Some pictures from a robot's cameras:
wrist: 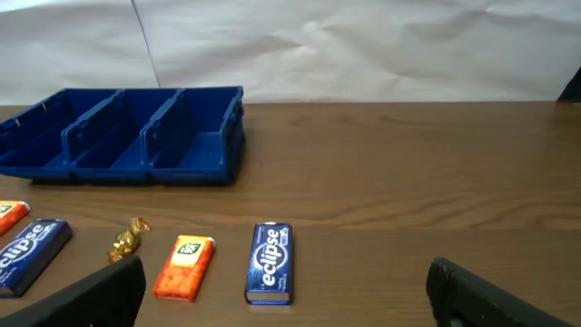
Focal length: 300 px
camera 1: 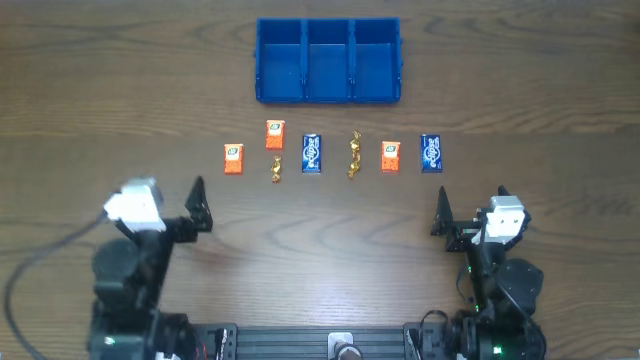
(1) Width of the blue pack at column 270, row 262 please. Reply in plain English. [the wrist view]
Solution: The breadth of the blue pack at column 270, row 262 is about 3.9 centimeters.
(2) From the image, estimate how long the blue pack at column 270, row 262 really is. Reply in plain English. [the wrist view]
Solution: At its longest, the blue pack at column 270, row 262 measures roughly 7.9 centimeters.
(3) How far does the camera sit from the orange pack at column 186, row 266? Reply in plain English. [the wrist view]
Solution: From the lens, the orange pack at column 186, row 266 is about 27.6 centimeters away.
